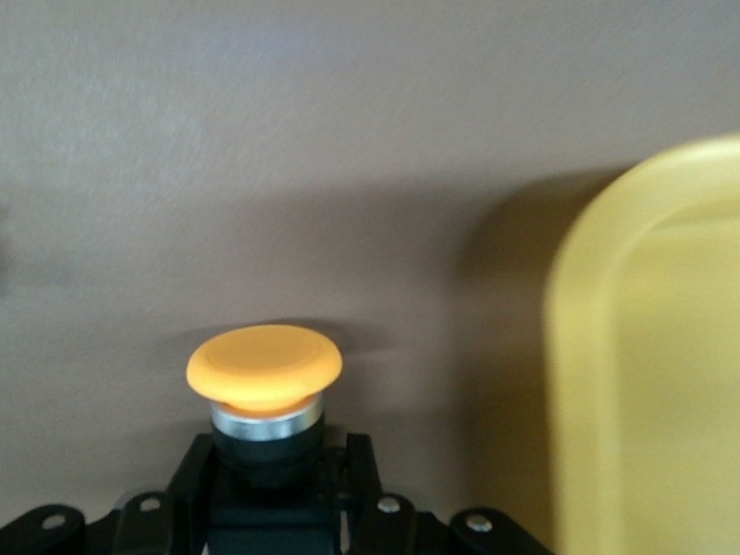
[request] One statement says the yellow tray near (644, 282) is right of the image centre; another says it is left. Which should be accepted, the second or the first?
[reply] the first
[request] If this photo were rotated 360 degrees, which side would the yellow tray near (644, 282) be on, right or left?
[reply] right
